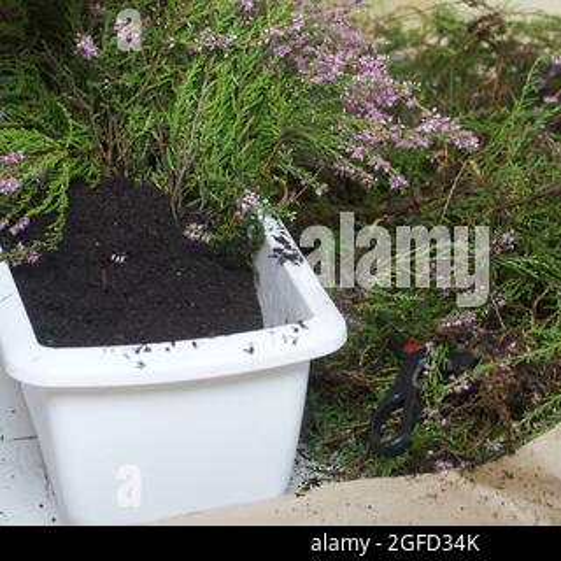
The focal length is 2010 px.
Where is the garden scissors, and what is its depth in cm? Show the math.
Pixel: (400, 402)
Opposite edges: (384, 456), (419, 342)
Apparent span = sqrt((419 - 384)**2 + (456 - 342)**2) = 119 px
Actual span ~ 9.0 cm
Depth = focal length * actual span / apparent span = 2010 * 9.0 / 119 = 152.0 cm
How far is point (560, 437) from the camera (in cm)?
146.2
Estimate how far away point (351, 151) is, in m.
1.587
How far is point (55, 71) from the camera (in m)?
1.582
